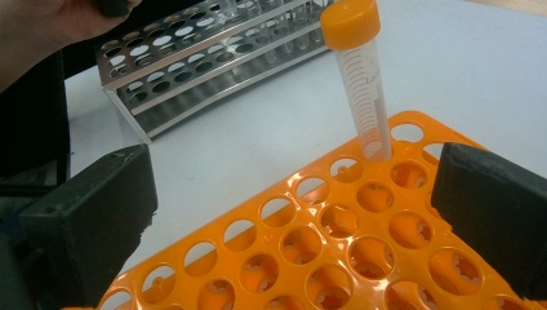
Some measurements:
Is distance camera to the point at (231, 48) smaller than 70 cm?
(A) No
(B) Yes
(B) Yes
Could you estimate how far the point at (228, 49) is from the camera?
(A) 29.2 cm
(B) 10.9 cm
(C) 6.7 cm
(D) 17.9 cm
(A) 29.2 cm
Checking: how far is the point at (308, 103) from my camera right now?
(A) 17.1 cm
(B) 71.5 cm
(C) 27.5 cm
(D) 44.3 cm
(C) 27.5 cm
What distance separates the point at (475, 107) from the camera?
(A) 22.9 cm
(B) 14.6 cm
(A) 22.9 cm
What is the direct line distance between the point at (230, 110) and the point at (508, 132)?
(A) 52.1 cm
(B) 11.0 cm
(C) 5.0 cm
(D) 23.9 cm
(D) 23.9 cm
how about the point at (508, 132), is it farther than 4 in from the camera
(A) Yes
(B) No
(A) Yes
